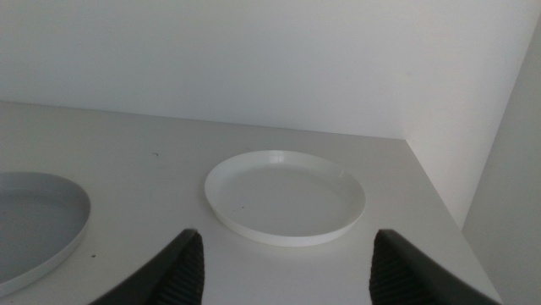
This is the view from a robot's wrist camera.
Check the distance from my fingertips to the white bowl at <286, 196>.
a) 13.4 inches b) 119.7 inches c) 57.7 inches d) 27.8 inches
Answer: a
